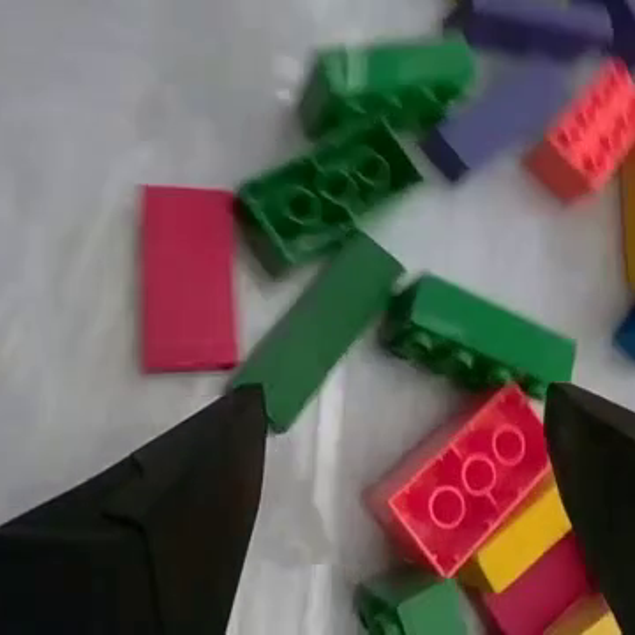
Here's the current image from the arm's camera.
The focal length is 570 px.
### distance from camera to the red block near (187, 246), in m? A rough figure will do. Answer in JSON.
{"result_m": 0.19}

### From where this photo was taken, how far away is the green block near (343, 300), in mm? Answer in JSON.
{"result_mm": 201}

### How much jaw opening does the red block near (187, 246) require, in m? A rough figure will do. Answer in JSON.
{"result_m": 0.03}

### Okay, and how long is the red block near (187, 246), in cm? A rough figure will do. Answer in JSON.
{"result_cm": 6}

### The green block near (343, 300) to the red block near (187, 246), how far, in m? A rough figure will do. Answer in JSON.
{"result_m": 0.06}

